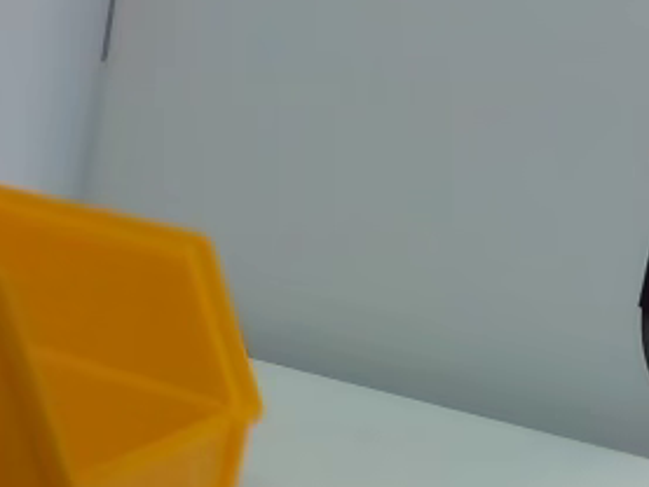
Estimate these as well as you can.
Prompt: how far between the surface at [228, 328] and the surface at [540, 310]
Reply in plain English.
Response: The surface at [228, 328] and the surface at [540, 310] sit about 14.0 in from each other.

Prompt: how far between the surface at [181, 286] and the surface at [589, 186]
Reply in plain English.
Response: The surface at [181, 286] and the surface at [589, 186] sit about 14.6 in from each other.

Prompt: how far between the surface at [254, 396] and the surface at [397, 31]
Reply in plain English.
Response: The surface at [254, 396] and the surface at [397, 31] sit about 14.9 in from each other.

Prompt: How much distance separates the camera from the surface at [181, 286]? Reply in plain English.
Response: Relative to the camera, the surface at [181, 286] sits at a depth of 21.2 in.

Prompt: From the camera's viewpoint, is the surface at [397, 31] closer in than the surface at [254, 396]? Yes or no?
Response: no

